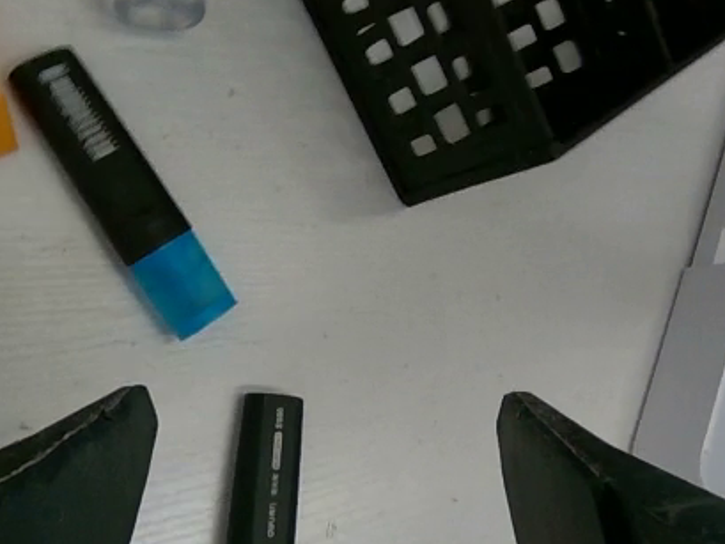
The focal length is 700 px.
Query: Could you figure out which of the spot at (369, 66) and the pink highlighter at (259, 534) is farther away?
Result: It would be the spot at (369, 66).
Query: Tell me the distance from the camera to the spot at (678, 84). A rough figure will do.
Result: Around 445 millimetres.
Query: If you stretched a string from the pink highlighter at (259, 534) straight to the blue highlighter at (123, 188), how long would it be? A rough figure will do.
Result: About 132 millimetres.
